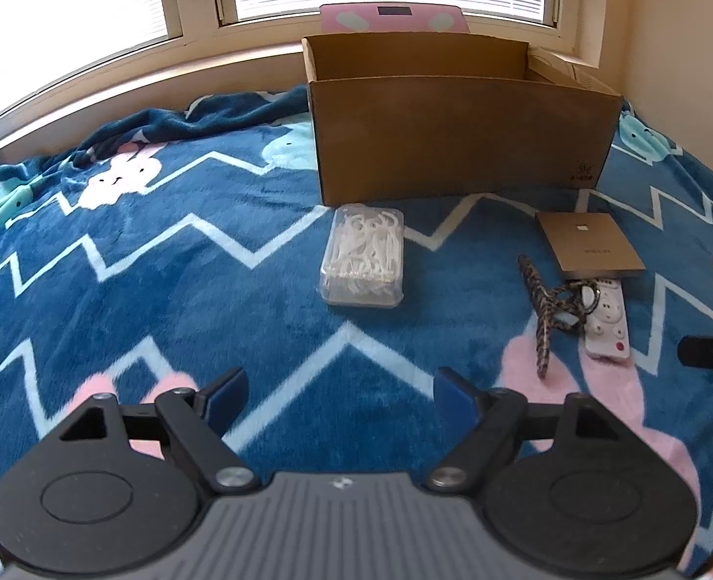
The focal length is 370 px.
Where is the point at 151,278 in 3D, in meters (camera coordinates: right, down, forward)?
(-0.183, -0.010, 0.290)

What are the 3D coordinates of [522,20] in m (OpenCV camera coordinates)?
(0.366, -0.576, 0.565)

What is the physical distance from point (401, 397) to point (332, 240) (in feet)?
0.406

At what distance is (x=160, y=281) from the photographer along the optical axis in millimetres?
287

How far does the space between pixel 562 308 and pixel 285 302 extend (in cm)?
20.3

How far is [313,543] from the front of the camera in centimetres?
4.6

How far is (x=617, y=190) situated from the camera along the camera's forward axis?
374 mm

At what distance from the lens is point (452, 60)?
1.406ft

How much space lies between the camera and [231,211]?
1.157 ft

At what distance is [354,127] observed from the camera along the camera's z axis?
11.26 inches

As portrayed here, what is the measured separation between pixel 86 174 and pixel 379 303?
1.823ft

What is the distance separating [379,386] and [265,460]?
0.267 ft

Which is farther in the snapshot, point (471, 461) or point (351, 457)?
point (351, 457)

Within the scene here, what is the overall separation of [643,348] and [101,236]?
1.784 feet

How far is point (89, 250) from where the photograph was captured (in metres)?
0.324

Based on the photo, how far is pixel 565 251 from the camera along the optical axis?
0.273m

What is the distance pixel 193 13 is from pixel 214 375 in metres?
0.653

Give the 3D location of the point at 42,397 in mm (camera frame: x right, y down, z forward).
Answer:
(-251, 89, 202)

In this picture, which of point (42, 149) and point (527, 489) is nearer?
point (527, 489)

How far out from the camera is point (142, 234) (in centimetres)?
33.6

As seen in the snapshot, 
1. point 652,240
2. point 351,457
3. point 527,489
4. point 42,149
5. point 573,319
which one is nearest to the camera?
point 527,489

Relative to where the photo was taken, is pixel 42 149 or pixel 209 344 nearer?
pixel 209 344

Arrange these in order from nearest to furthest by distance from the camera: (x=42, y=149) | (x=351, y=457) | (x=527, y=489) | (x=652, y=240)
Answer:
(x=527, y=489) < (x=351, y=457) < (x=652, y=240) < (x=42, y=149)
